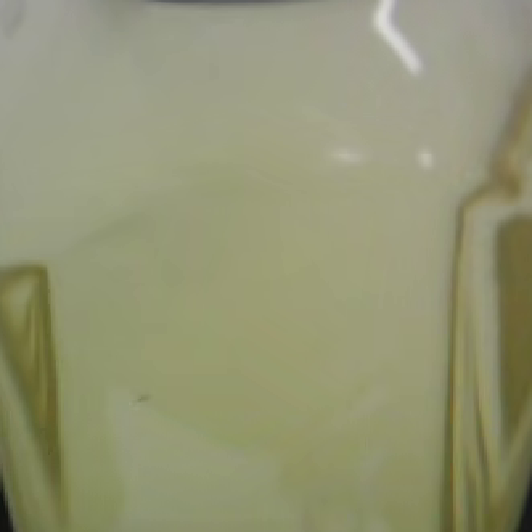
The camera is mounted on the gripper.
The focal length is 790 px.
Ignoring sideways offset, the bottle at pixel (267,140) is ahead of the fingertips along the tool axis by 16.9 centimeters.
